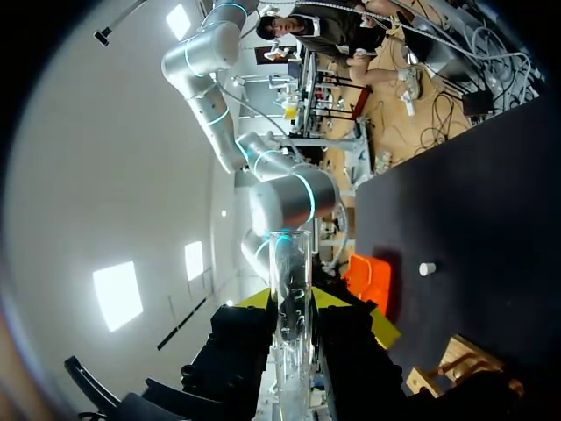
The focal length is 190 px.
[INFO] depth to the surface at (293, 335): 96 millimeters
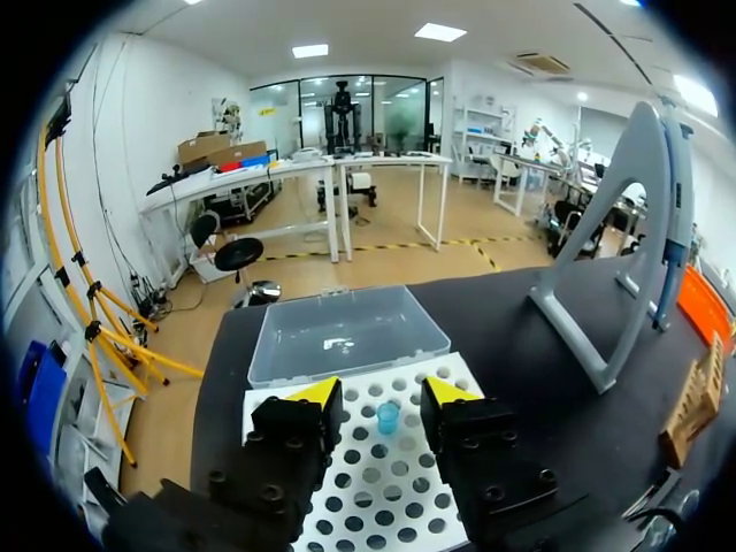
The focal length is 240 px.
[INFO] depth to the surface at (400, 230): 2238 millimeters
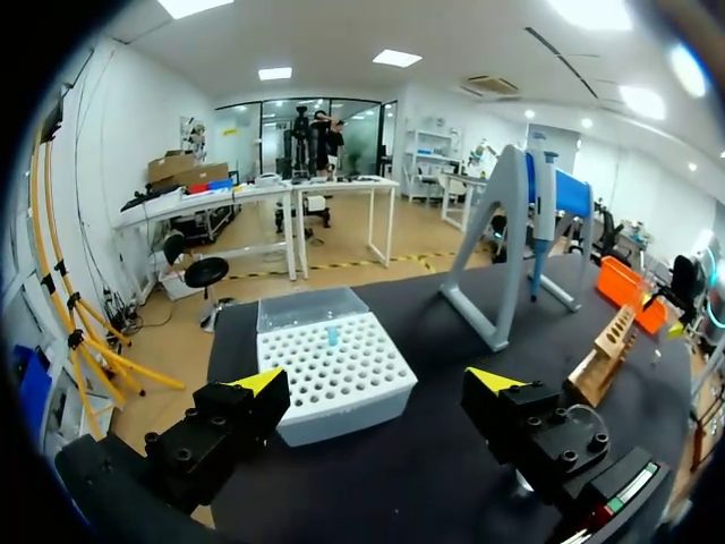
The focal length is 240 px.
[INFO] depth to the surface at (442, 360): 295 millimeters
